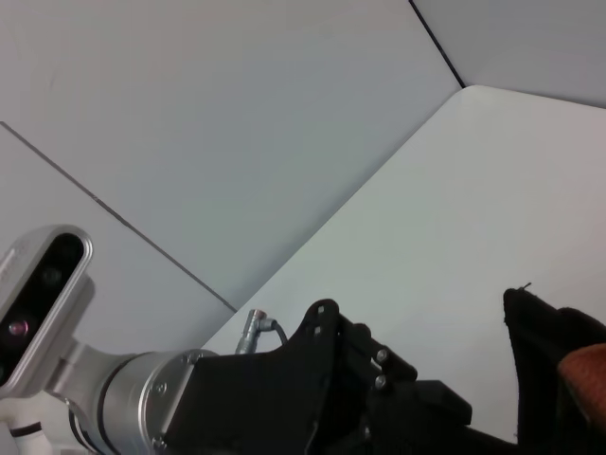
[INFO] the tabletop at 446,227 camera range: 58 cm
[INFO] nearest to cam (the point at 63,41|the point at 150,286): the point at 63,41
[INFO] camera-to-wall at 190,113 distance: 63 cm
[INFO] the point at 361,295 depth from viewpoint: 60 cm
